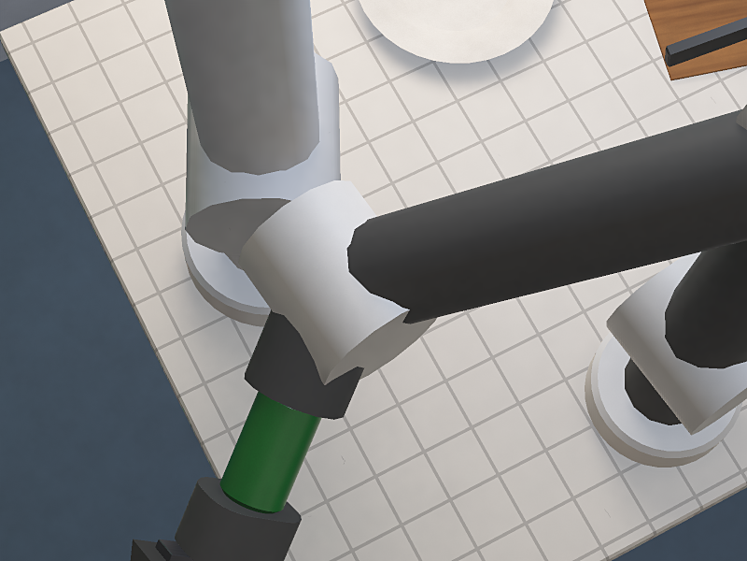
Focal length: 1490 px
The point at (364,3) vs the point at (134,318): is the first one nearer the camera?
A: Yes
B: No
A: Yes
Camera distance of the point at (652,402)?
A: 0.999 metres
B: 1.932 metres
A: 0.999 metres
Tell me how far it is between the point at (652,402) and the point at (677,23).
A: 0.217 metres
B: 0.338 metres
B: 0.338 metres
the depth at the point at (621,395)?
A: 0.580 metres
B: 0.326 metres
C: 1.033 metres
C: 1.033 metres
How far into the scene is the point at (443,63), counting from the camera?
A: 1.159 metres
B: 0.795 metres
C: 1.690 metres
A: 1.159 metres
